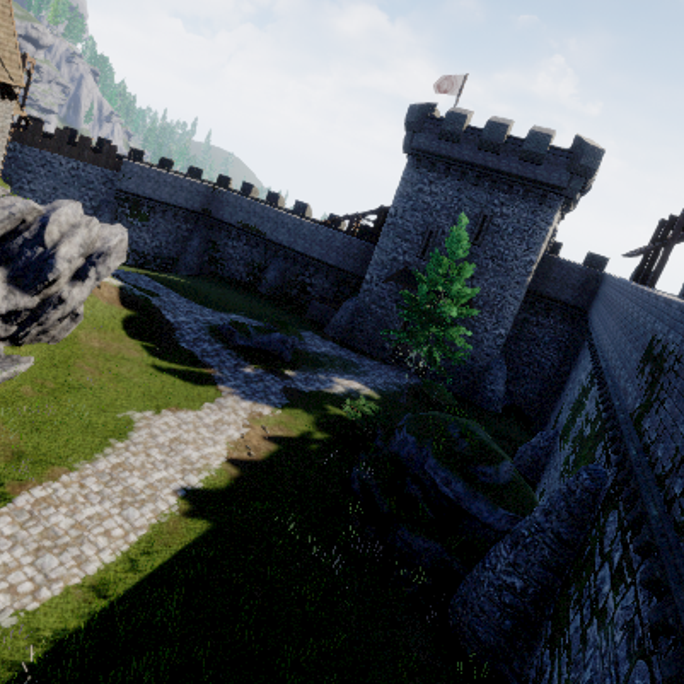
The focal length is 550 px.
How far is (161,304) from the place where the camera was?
2990 centimetres

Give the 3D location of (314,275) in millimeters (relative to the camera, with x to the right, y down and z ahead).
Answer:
(-2412, -5635, 44290)

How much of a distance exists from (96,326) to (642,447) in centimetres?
2136

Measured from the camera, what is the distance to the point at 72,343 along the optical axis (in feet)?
71.0

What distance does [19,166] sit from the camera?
39.9 m

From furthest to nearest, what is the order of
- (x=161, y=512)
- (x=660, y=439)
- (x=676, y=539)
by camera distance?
(x=161, y=512), (x=660, y=439), (x=676, y=539)

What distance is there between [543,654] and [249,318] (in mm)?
25700

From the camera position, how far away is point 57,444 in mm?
16228

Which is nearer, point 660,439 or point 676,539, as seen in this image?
point 676,539

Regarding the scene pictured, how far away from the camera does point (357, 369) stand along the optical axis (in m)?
34.7

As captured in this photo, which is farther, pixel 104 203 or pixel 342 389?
pixel 104 203

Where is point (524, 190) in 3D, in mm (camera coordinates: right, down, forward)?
(10994, -9560, 34451)

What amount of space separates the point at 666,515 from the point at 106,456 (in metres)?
14.6

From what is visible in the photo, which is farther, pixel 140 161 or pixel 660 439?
pixel 140 161

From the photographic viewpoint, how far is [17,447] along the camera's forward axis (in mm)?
15261

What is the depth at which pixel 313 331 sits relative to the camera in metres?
38.8

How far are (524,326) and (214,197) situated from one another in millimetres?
27041

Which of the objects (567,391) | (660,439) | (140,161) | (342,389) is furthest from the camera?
(140,161)

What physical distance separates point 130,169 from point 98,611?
129ft

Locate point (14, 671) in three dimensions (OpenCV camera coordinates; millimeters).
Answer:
(-6129, 6038, 10295)

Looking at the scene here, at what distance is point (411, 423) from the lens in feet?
76.0

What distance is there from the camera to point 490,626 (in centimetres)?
1578

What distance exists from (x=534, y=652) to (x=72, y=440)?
13628mm
